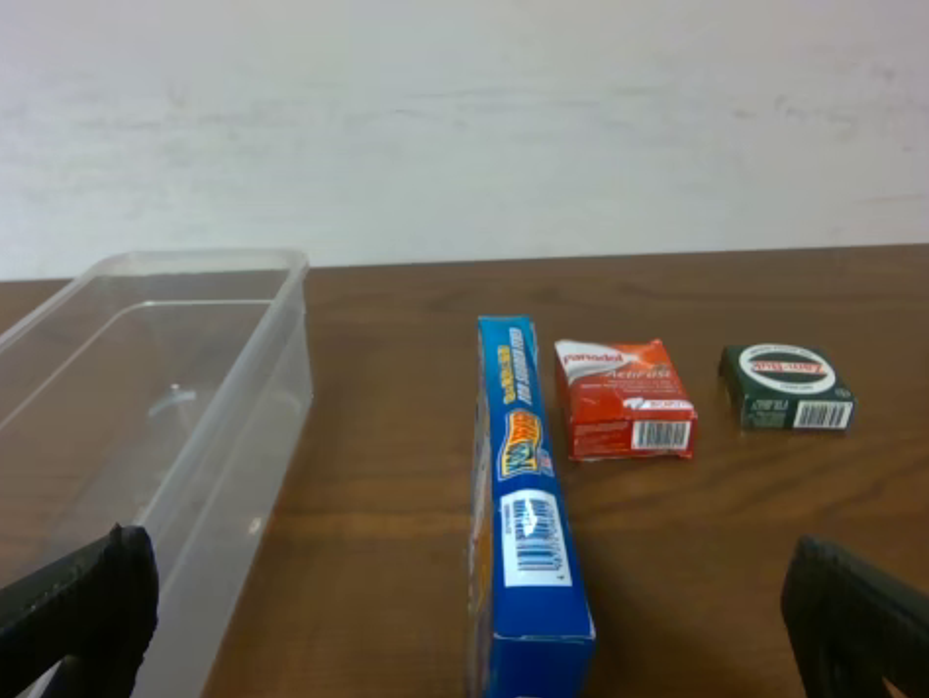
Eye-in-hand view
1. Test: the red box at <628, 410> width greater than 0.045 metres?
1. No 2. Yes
2
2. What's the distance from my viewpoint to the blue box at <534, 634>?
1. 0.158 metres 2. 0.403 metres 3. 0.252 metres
1
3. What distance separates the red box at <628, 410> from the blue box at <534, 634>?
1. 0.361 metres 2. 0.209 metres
2
